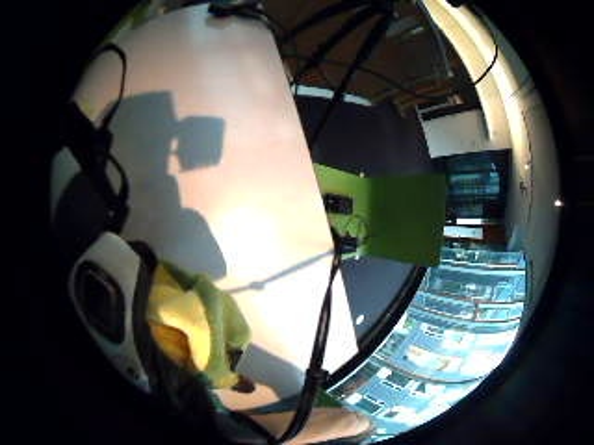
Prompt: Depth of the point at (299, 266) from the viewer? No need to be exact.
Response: 15 centimetres.

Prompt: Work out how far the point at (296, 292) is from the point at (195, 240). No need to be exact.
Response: 12 centimetres.

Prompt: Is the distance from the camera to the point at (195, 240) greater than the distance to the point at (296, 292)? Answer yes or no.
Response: No.

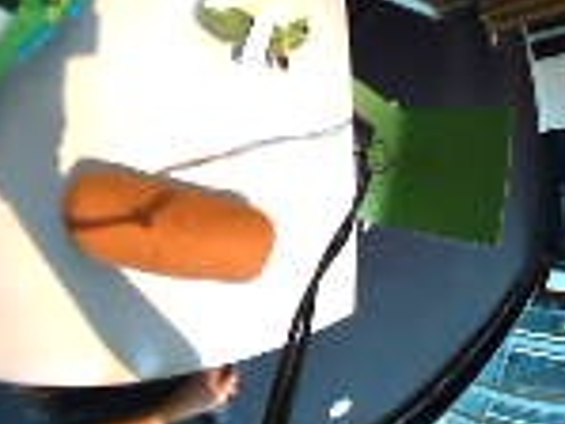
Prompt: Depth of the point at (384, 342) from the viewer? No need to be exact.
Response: 186 centimetres.

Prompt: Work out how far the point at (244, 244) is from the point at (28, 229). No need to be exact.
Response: 21 centimetres.

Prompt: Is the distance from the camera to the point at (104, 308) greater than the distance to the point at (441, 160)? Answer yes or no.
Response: No.

